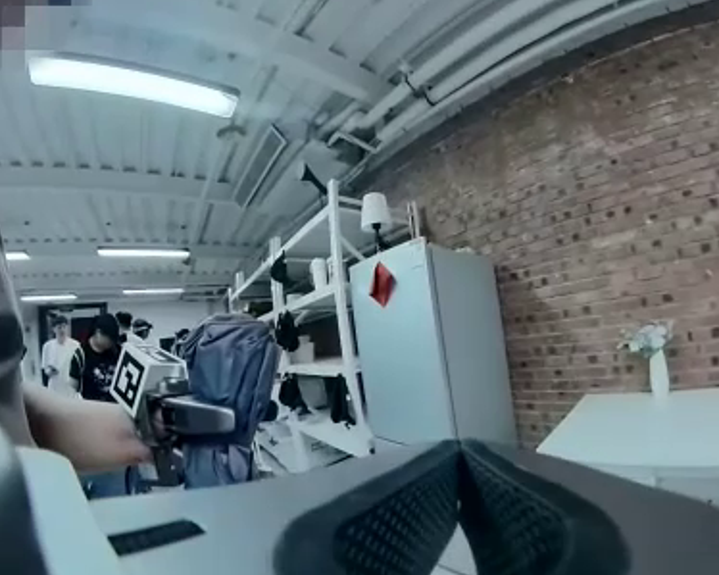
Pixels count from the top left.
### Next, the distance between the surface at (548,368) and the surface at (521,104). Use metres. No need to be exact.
~1.5 m.

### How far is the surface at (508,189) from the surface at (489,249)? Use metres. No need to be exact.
~0.4 m.

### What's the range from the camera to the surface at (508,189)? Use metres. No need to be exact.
~1.4 m.

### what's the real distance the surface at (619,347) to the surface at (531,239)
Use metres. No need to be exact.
~0.7 m.

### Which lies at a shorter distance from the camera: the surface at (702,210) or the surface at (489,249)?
The surface at (702,210).

